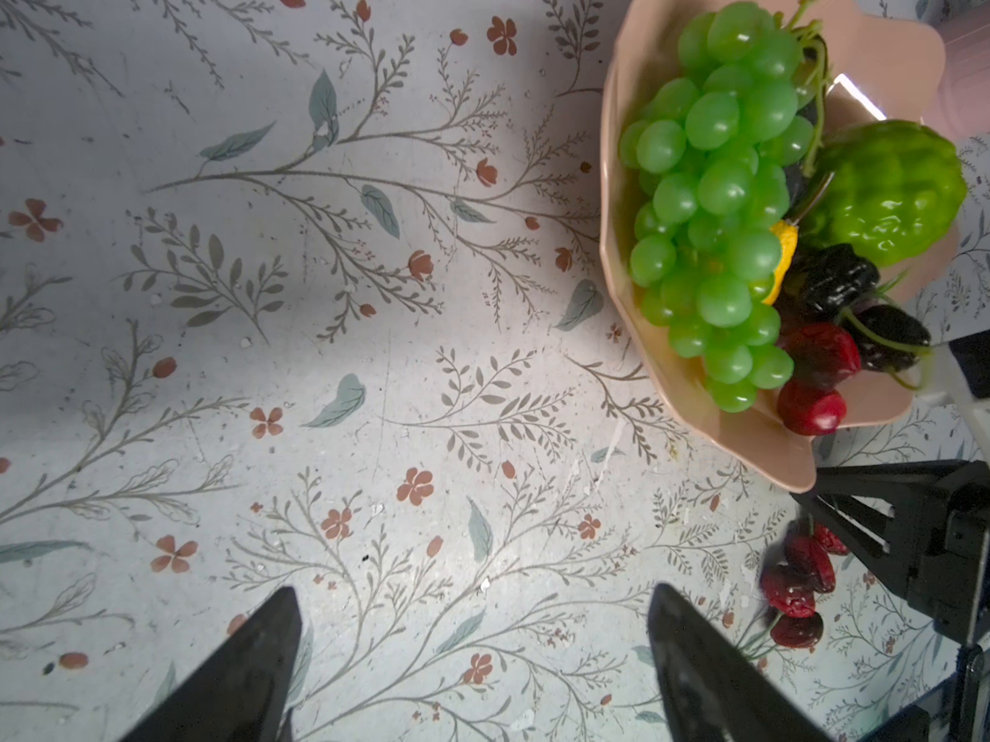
the salmon-pink fruit bowl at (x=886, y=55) offset left or right of the gripper	right 22 cm
the red cherry at (x=812, y=410) offset left or right of the gripper	right 17 cm
the red cherry at (x=812, y=410) camera range	20 cm
the salmon-pink fruit bowl forward separation from the jaw tips along the gripper's pointing direction	20 cm
